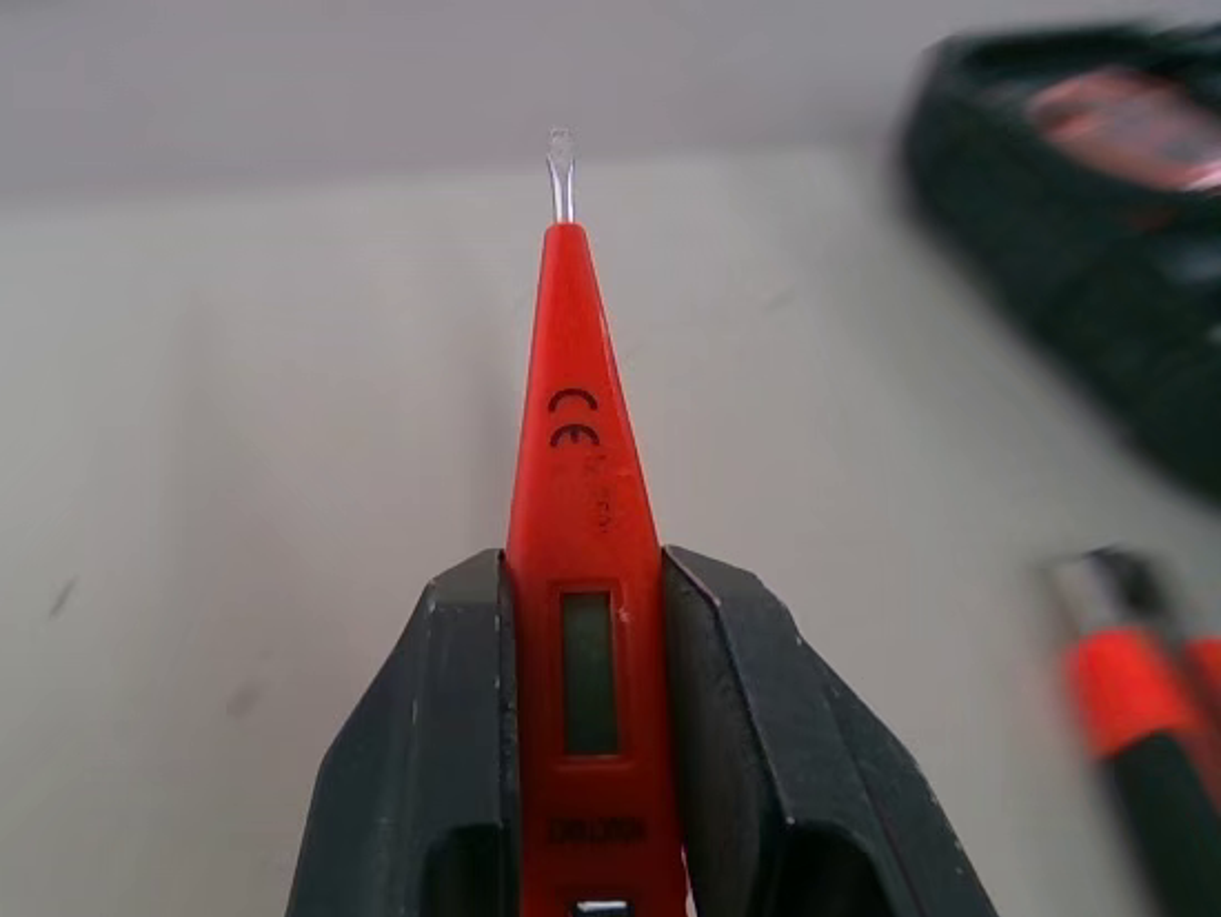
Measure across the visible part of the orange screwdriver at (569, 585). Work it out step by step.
Physical span ≈ 1.5 cm
Endpoints: (514, 587), (660, 583)
Span in the image = √((660 - 514)² + (587 - 583)²) = 146 px
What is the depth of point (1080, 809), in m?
0.129
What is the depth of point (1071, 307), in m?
0.175
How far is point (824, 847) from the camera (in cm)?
6.0
